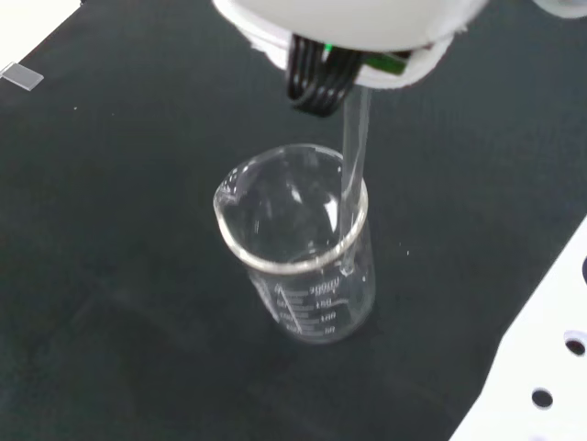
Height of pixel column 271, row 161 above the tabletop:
92 millimetres.
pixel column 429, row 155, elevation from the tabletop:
0 millimetres.
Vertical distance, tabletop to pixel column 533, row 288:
0 millimetres.
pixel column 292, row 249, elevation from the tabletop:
21 millimetres.
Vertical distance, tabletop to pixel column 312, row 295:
67 millimetres.
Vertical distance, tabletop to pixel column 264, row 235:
51 millimetres.
